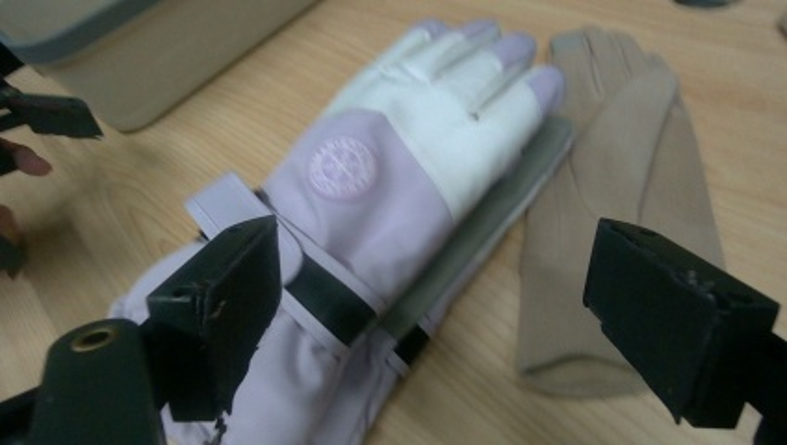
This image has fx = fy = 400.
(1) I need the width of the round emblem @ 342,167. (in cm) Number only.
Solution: 2.8
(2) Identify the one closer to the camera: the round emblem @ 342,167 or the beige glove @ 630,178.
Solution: round emblem
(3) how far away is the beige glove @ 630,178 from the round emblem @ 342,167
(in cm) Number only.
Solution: 15.7
